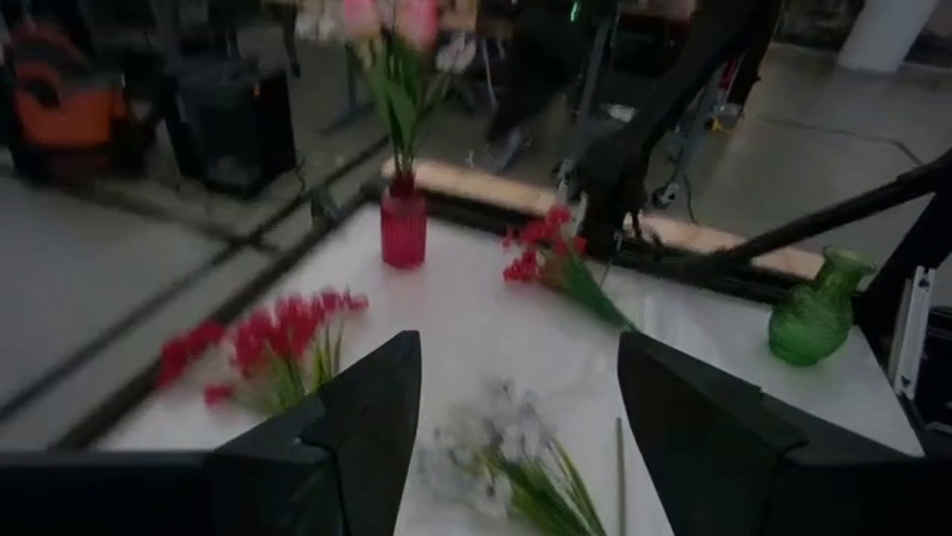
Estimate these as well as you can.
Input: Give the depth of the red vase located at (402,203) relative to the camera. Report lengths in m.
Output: 0.585 m
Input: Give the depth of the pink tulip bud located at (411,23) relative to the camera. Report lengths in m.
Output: 0.409 m
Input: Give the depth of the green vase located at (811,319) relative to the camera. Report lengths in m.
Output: 0.529 m
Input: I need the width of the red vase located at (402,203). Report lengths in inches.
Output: 2.2 in
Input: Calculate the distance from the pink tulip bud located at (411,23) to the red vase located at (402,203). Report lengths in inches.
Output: 8.7 in
